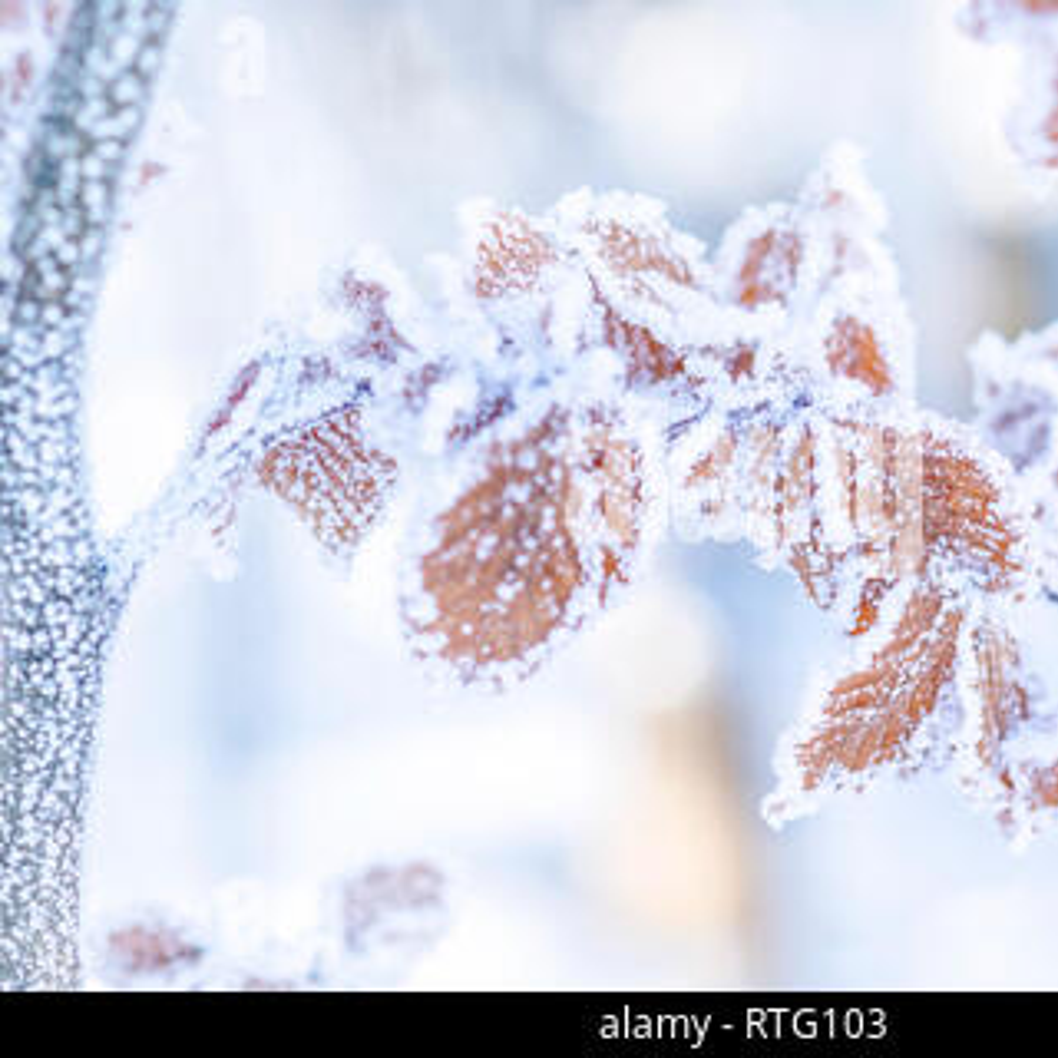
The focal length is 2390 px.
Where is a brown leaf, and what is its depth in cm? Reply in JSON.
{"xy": [530, 543], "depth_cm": 52.0}
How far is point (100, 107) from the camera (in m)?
0.512
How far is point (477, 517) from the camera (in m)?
0.513
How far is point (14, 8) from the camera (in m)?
0.559
